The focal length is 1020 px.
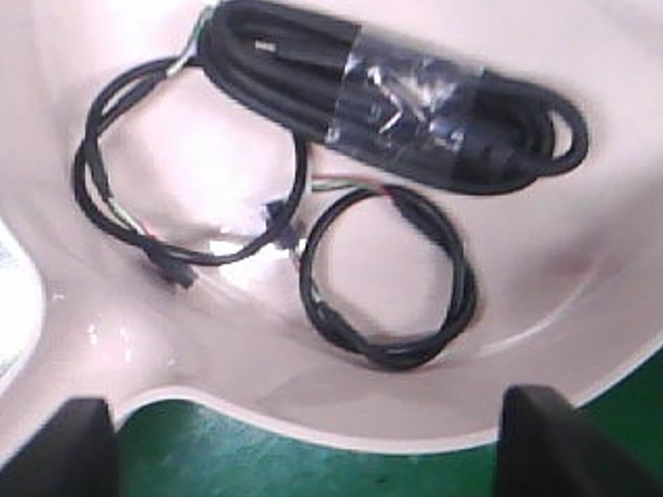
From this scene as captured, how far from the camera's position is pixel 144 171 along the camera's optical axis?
11.58 inches

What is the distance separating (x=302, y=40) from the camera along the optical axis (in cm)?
27.4

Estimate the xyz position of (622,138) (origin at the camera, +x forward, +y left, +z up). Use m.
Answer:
(0.287, -0.080, 0.031)

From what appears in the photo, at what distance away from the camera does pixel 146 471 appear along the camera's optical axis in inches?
11.98

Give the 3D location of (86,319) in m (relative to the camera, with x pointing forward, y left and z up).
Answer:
(0.247, 0.059, -0.017)

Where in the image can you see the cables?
[356, 115]

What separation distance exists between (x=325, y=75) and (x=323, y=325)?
0.226 ft

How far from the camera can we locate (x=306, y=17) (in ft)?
0.908

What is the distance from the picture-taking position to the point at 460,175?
272 mm

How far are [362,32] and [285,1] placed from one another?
30 mm

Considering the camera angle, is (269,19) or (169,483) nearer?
(269,19)

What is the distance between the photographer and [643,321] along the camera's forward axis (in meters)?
0.256

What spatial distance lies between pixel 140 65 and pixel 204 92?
0.020 metres

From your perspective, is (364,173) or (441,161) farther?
(364,173)

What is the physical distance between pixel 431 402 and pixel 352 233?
0.058 metres

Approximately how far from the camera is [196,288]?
287 mm

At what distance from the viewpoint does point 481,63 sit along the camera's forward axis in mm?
289

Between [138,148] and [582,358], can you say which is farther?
[138,148]
